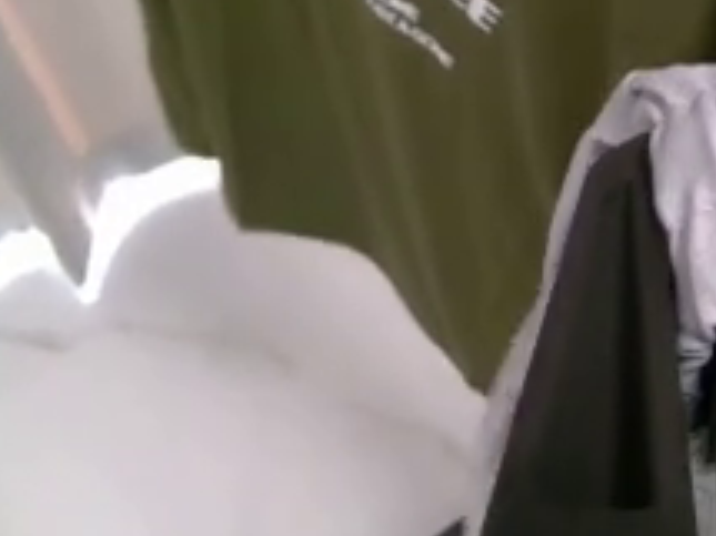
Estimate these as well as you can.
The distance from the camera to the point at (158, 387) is 1287 millimetres.
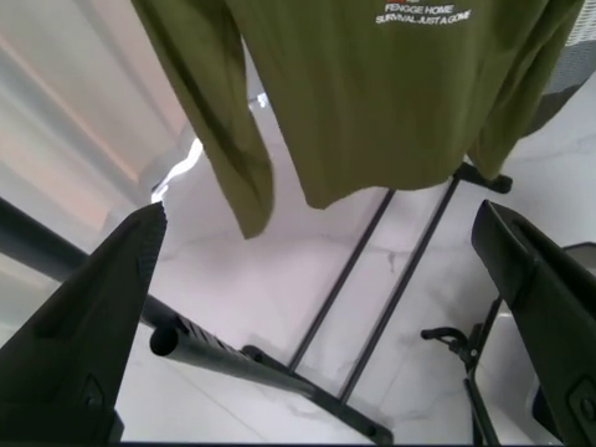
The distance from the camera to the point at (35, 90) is 822 millimetres.
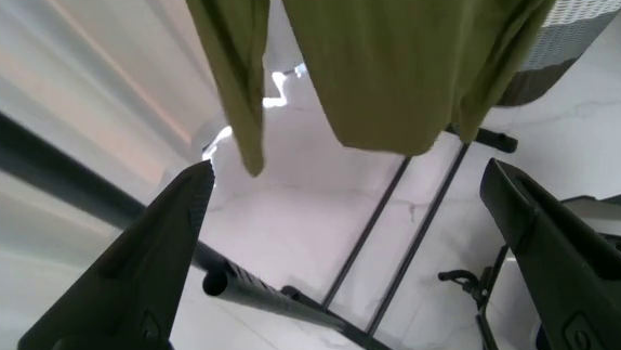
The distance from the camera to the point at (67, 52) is 786 millimetres.
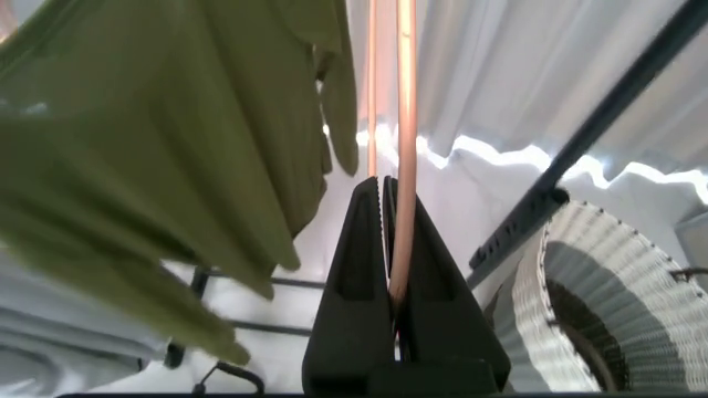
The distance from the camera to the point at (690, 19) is 244 millimetres.
